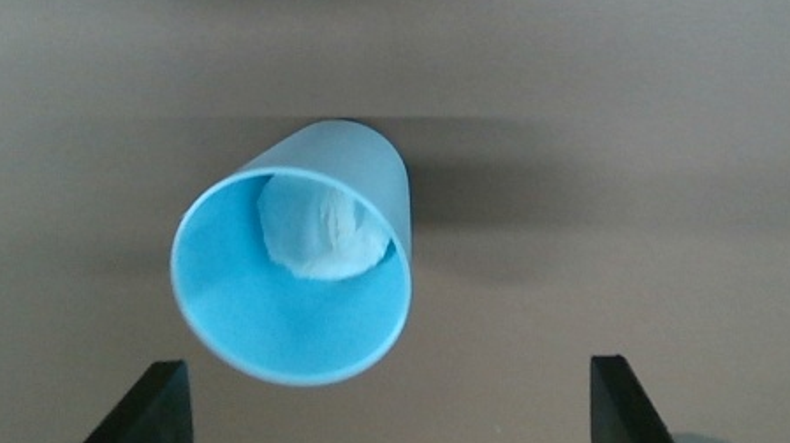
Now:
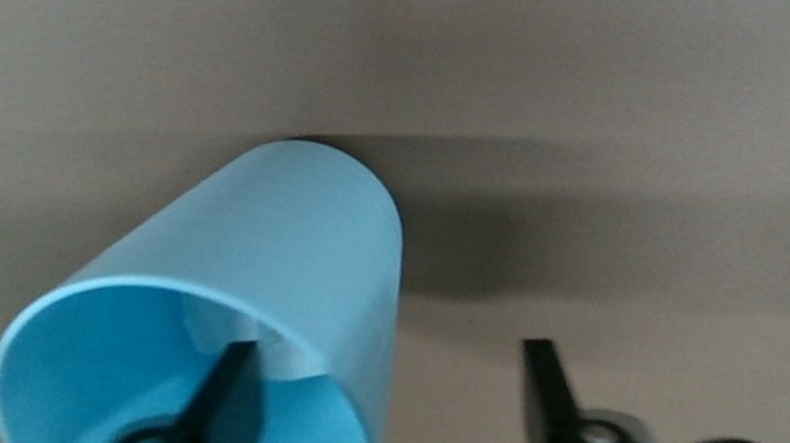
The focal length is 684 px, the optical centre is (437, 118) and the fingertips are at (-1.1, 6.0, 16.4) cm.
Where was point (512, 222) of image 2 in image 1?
[484, 175]
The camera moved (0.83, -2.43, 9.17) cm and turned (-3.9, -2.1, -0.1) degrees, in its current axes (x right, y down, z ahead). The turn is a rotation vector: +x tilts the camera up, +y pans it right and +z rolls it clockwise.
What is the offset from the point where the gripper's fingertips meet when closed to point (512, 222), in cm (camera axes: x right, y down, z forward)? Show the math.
In image 1: (484, 175)
Lens distortion: small
With the camera's turn undone = (484, 175) rotated by (3.9, 2.1, 0.1) degrees = (509, 129)
Parallax in y = 129 - 222 = -93 px
Pixels from centre = 129 - 118 = 11 px
Depth = (focal length * move down - pixels from centre * move ahead) / parallax = (684 * (-2.43) - 11 * 9.17) / (-93) = (-1662.12 - 100.87) / (-93) = -1762.99 / (-93) = 19.0 cm
Right of the camera = (x - centre x) * depth / focal length = (512 - 437) * 19.0 / 684 = 2.1 cm
Down from the camera = (y - centre y) * depth / focal length = (222 - 118) * 19.0 / 684 = 2.9 cm
Offset = (right, down, depth) - fingertips = (2.1, 2.9, 19.0) - (-1.1, 6.0, 16.4) = (3.2, -3.1, 2.6) cm
Between the fingers? no
